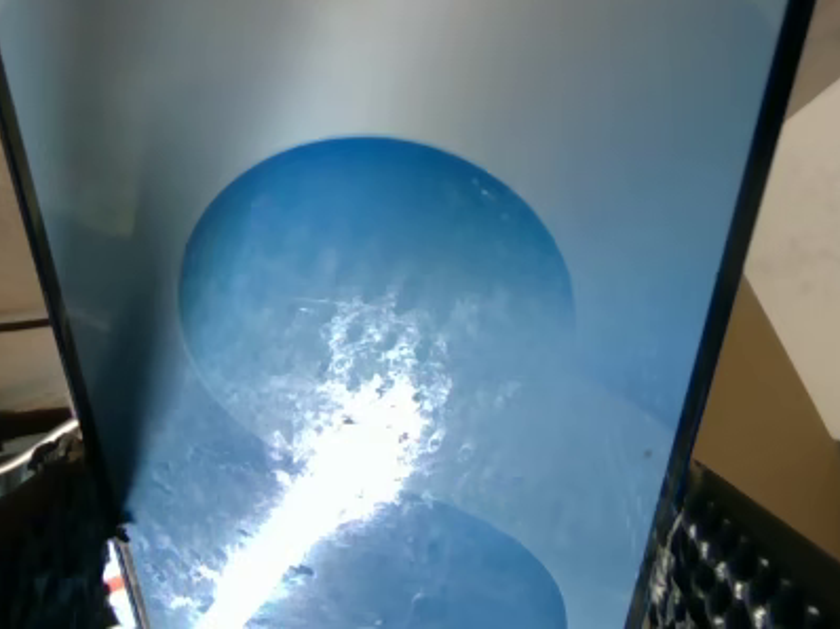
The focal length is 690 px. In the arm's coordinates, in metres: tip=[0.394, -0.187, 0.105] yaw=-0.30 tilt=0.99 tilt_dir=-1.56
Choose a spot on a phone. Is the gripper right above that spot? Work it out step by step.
Phone: pixel (389, 93)
Going straight down, the gripper lands at: (384, 492)
Gap right in the image ≈ 0.018 m
Gap up in the image ≈ 0.036 m
Image right, in the arm's axes = (cos(yaw), sin(yaw)) = (cos(-0.30), sin(-0.30)) = (0.955, -0.296)
Image up, in the arm's axes = (-sin(yaw), cos(yaw)) = (0.296, 0.955)
Move = gap right * image right + gap up * image up = 0.018 * (0.955, -0.296) + 0.036 * (0.296, 0.955) = (0.028, 0.029) m
Target = tip + move = (0.394, -0.187) + (0.028, 0.029) = (0.422, -0.158) m
Length of the move = sqrt(0.028^2 + 0.029^2) = 0.040 m
Lined up (within 0.02 m)? 0.040 >= 0.02, so no
